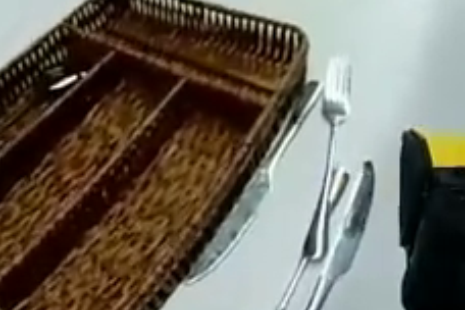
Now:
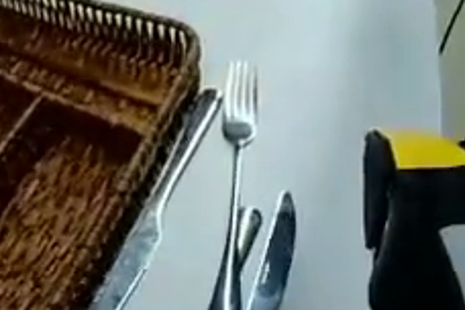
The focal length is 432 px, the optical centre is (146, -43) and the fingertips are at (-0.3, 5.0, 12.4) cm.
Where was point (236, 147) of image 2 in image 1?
[332, 124]
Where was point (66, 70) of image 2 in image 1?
[199, 62]
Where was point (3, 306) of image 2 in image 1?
[140, 241]
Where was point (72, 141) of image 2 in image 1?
[203, 116]
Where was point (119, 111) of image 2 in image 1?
[244, 93]
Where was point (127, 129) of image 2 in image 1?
[254, 105]
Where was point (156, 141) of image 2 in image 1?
[270, 117]
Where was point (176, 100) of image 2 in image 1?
[288, 86]
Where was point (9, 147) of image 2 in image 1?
[158, 118]
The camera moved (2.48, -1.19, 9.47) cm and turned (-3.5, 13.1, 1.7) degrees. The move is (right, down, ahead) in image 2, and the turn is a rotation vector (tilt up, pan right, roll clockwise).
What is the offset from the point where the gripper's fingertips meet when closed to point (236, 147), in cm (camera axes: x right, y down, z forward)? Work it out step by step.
Same point in image 1: (332, 124)
Lens distortion: too large to triangulate
Depth by eye ≈ 28.5 cm
Right of the camera ≈ 6.5 cm
Down from the camera ≈ 13.7 cm
From the fingertips = (right, down, depth) - fingertips = (6.5, 13.7, 28.5) - (-0.3, 5.0, 12.4) = (6.8, 8.7, 16.1) cm
Between the fingers? no
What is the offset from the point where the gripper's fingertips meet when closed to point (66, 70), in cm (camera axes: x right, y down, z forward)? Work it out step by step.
Same point in image 1: (199, 62)
Lens distortion: too large to triangulate
Depth by eye ≈ 34.8 cm
Right of the camera ≈ -6.7 cm
Down from the camera ≈ 9.4 cm
From the fingertips = (right, down, depth) - fingertips = (-6.7, 9.4, 34.8) - (-0.3, 5.0, 12.4) = (-6.4, 4.4, 22.4) cm
Between the fingers? no
